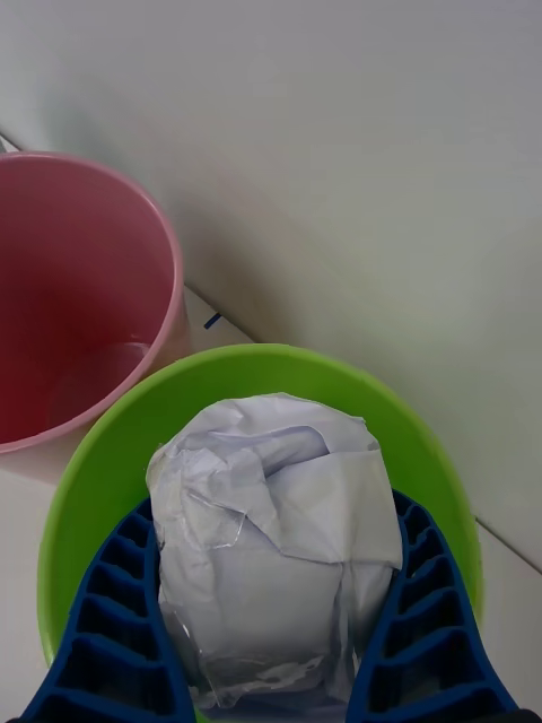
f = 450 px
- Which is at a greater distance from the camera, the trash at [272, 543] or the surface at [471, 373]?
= surface at [471, 373]
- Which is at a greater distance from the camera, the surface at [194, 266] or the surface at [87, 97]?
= surface at [194, 266]
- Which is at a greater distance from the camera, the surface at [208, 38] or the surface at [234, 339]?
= surface at [234, 339]
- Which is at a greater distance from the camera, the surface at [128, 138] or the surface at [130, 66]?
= surface at [128, 138]
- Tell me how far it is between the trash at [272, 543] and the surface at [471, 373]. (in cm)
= 21.9
